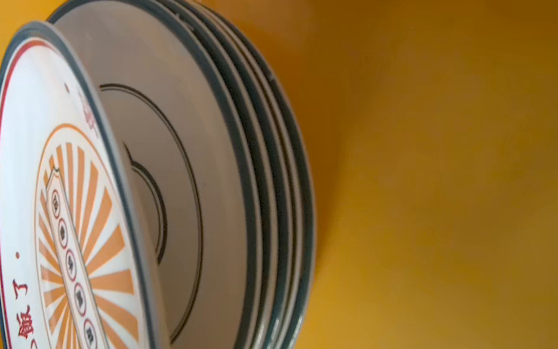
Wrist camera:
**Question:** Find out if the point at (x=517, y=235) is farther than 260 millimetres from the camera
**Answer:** no

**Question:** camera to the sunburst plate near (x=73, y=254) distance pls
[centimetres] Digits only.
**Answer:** 13.8

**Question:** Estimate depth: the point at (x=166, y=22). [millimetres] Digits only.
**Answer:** 131

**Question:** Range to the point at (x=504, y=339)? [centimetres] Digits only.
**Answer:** 13.6

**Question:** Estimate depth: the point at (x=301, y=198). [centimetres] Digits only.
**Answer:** 13.6

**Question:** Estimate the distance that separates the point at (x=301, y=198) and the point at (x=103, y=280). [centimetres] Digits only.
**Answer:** 6.8

